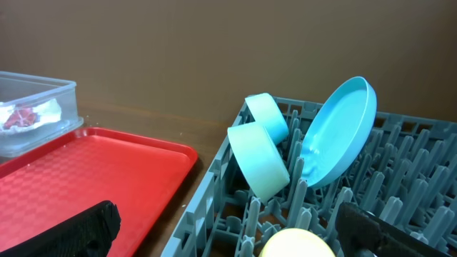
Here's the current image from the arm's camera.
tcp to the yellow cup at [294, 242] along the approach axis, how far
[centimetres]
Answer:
About 5.3 centimetres.
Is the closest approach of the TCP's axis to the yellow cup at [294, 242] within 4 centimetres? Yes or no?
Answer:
No.
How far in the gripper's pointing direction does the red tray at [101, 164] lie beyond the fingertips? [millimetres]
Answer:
About 289 millimetres.
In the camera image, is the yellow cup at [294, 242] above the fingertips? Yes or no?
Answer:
No.
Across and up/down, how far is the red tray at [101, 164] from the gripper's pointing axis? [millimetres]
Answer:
235 millimetres to the left, then 169 millimetres down.
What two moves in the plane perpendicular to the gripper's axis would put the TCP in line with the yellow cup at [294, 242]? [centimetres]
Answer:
5.2 centimetres to the right, then 8.3 centimetres down.
